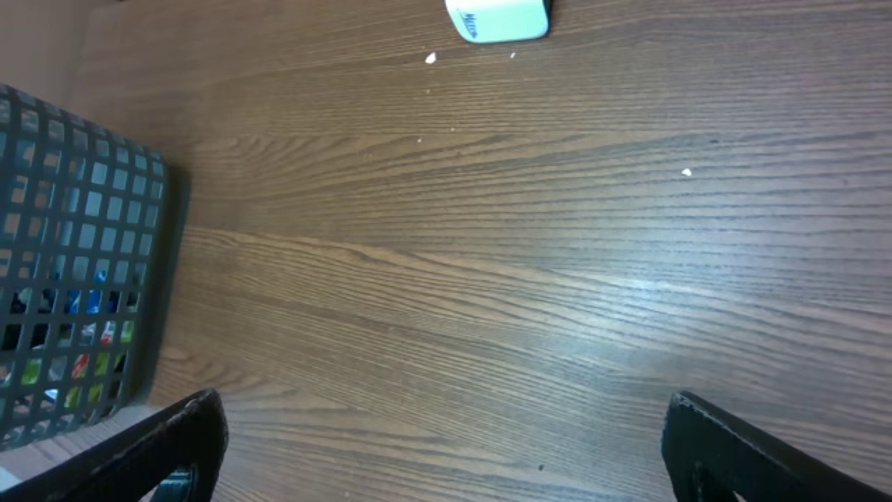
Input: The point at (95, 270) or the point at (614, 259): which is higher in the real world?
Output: point at (95, 270)
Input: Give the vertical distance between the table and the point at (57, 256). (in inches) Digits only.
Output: 5.8
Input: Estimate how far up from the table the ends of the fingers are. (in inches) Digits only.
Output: 11.8
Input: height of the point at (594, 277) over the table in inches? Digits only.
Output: 0.0
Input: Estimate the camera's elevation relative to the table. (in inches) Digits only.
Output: 15.3
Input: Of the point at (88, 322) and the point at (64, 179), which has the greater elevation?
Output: point at (64, 179)
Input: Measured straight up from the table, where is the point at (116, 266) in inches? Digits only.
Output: 3.3
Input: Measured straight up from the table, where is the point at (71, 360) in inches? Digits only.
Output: 4.2
